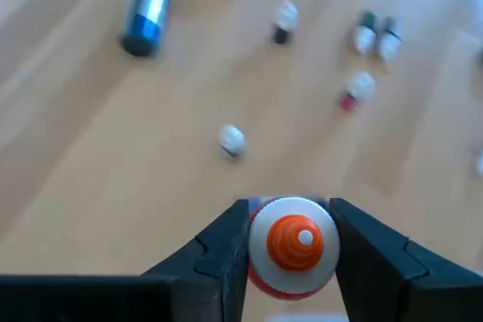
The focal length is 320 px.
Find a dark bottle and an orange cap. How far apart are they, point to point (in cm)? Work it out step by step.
Dark bottle: pixel (145, 16), depth ≈ 29.5 cm
Orange cap: pixel (294, 236), depth ≈ 8.4 cm
Gap in the image plane ≈ 19.1 cm
Depth gap = 29.5 - 8.4 = 21.1 cm
Straight-line distance = √(gap in the image plane² + depth gap²) = √(19.1² + 21.1²) = 28.5 cm
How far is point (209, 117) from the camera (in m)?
0.304
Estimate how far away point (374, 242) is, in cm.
7.1
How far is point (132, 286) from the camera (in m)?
0.035
